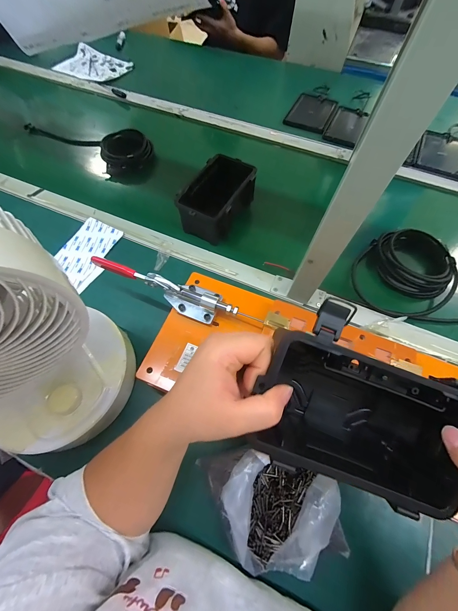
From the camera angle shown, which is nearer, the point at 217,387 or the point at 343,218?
the point at 217,387

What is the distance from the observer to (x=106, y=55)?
0.932 metres

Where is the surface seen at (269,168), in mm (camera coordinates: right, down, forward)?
(183, -625, 1193)

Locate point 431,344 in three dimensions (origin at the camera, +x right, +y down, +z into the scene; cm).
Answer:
(36.1, 6.9, 46.7)

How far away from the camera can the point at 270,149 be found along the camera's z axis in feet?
3.775

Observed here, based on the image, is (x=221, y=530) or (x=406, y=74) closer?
(x=406, y=74)

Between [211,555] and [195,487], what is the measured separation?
78mm

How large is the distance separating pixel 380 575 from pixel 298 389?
0.284 meters

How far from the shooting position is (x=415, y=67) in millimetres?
180

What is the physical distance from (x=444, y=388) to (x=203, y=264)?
1.350ft

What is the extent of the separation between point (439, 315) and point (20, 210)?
3.464 ft

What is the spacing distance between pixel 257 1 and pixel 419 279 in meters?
1.335

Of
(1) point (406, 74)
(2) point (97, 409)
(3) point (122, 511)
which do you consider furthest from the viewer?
(2) point (97, 409)

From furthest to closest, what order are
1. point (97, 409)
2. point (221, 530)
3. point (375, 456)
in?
point (97, 409)
point (221, 530)
point (375, 456)

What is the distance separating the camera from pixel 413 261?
0.552 m

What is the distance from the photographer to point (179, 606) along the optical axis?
21.8 cm

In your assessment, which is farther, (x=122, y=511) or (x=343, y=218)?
(x=343, y=218)

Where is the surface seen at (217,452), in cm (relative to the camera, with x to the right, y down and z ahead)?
(-1.6, 20.8, 36.8)

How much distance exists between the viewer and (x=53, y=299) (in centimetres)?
24.5

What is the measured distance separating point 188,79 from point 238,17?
413mm

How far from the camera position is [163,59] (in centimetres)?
100.5

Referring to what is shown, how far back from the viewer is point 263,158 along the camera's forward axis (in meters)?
1.179

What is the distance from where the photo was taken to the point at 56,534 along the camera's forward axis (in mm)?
232
